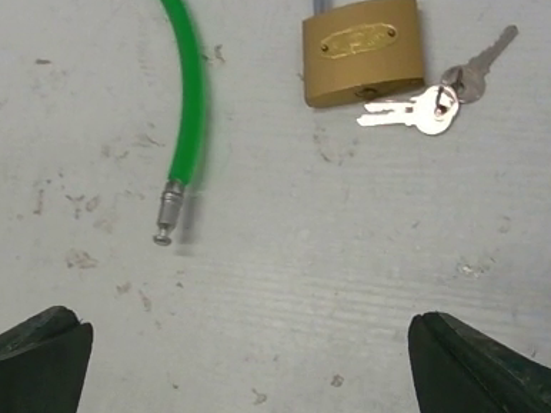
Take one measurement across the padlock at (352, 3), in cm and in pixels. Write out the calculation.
Physical size ≈ 5.3 cm
Opposite edges: (312, 5), (415, 1)
Size in pixels = √((415 - 312)² + (5 - 1)²) = 103 px
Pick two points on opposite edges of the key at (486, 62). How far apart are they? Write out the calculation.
Physical size ≈ 3.7 cm
Opposite edges: (455, 92), (516, 35)
Size in pixels = √((516 - 455)² + (92 - 35)²) = 83 px
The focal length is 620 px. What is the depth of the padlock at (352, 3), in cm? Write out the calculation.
Distance from the camera = focal length · physical size / size in pixels = 620 · 5.3 / 103 = 31.9 cm
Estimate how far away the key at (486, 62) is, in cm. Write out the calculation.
Distance from the camera = focal length · physical size / size in pixels = 620 · 3.7 / 83 = 27.6 cm
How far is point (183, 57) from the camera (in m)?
0.340
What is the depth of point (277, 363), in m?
0.285
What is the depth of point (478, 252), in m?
0.264
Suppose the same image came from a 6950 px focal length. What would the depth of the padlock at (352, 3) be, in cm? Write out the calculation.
Distance from the camera = focal length · physical size / size in pixels = 6950 · 5.3 / 103 = 357.6 cm
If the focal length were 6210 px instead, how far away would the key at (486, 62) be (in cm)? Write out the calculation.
Distance from the camera = focal length · physical size / size in pixels = 6210 · 3.7 / 83 = 276.8 cm
